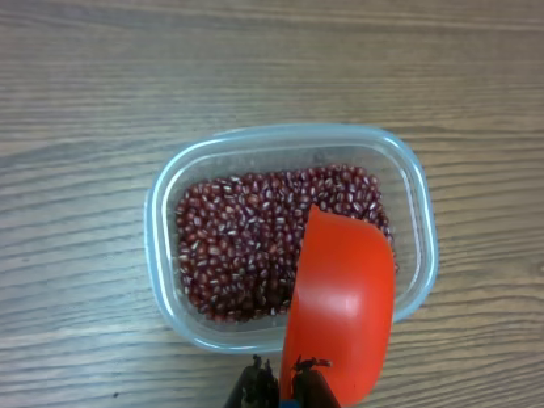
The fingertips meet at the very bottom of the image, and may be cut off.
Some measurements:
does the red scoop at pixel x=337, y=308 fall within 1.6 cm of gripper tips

No.

